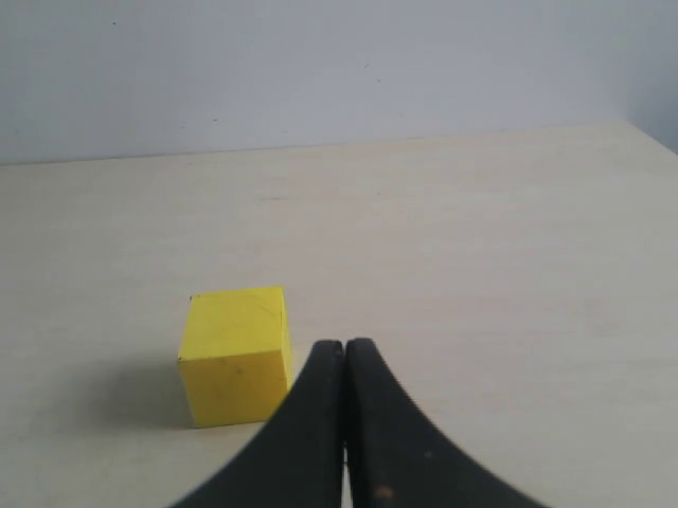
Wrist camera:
Operator: The yellow cube at <235, 355> or point <553, 65>: which one is nearer the camera?
A. point <553, 65>
B. the yellow cube at <235, 355>
Robot: B.
Operator: Farther one, point <560, 362> or point <303, 450>?
A. point <560, 362>
B. point <303, 450>
Robot: A.
Operator: What distance separates point <236, 90> from the camera?
A. 5.8 cm
B. 12.9 cm
C. 28.3 cm
D. 62.2 cm
Robot: D.
